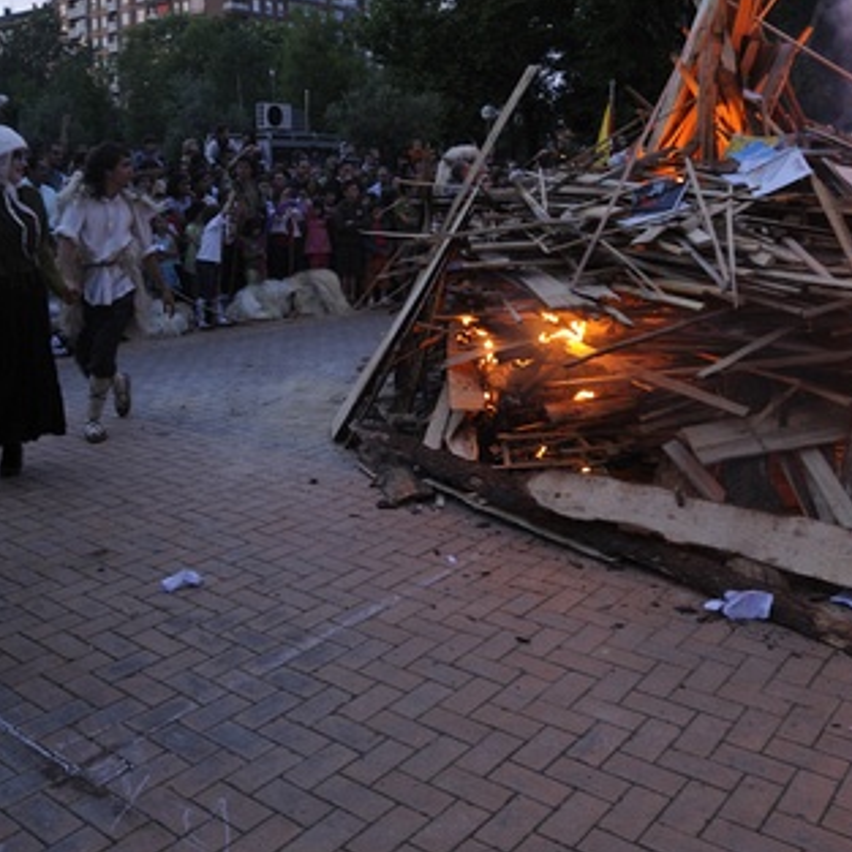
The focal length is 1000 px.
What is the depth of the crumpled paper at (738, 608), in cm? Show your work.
Opposite edges: (703, 606), (773, 606)
Real size ~ 31.1 cm
Apparent size = 773 - 703 = 70 px
Depth = focal length * real size / apparent size = 1000 * 31.1 / 70 = 444.3 cm
